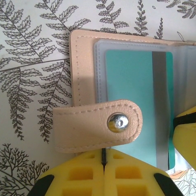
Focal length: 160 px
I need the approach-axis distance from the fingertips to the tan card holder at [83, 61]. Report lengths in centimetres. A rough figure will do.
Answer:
Roughly 2 cm.
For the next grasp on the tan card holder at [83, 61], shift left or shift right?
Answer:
Looks like left.
